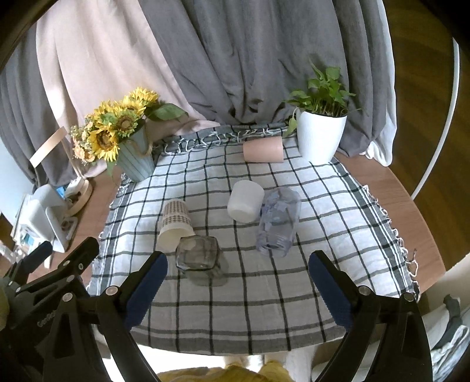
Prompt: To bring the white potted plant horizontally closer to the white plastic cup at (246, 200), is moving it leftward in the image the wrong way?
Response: no

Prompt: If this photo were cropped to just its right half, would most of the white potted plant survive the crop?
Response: yes

